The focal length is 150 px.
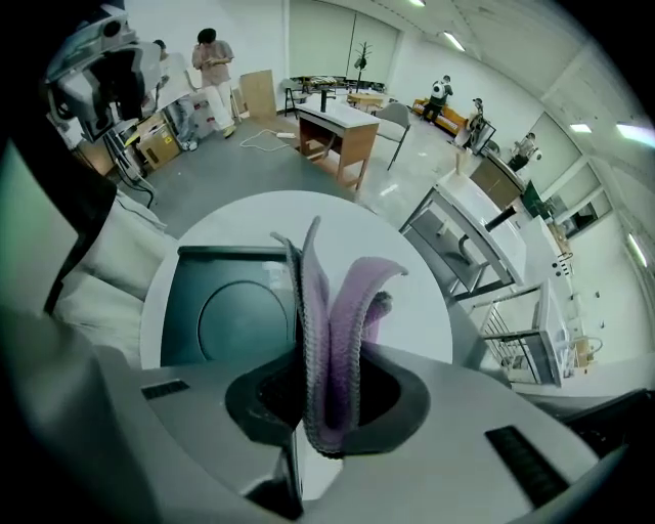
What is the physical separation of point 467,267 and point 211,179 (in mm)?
2294

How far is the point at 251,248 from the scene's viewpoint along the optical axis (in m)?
0.127

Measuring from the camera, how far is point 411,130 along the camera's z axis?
2.611 meters

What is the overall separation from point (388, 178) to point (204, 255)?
7.123 ft

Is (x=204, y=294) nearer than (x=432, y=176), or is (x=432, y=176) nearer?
(x=204, y=294)

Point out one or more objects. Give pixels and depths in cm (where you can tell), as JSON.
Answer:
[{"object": "folded purple cloth", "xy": [332, 329]}, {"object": "box", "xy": [221, 307], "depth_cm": 11.7}]

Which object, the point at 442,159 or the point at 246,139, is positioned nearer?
the point at 246,139

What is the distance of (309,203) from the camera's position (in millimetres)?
258

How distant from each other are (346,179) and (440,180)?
976mm

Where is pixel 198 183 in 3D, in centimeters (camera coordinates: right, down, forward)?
(-131.1, -79.0, 115.1)

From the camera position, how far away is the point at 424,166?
2053 mm

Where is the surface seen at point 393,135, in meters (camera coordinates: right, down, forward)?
(0.745, -1.517, 1.449)

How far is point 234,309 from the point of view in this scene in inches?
4.63

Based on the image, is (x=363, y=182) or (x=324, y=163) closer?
(x=324, y=163)

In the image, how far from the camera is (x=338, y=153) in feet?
3.887

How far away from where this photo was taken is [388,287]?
214 millimetres

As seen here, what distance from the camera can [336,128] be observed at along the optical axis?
2.900 feet

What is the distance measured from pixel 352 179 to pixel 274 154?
840mm
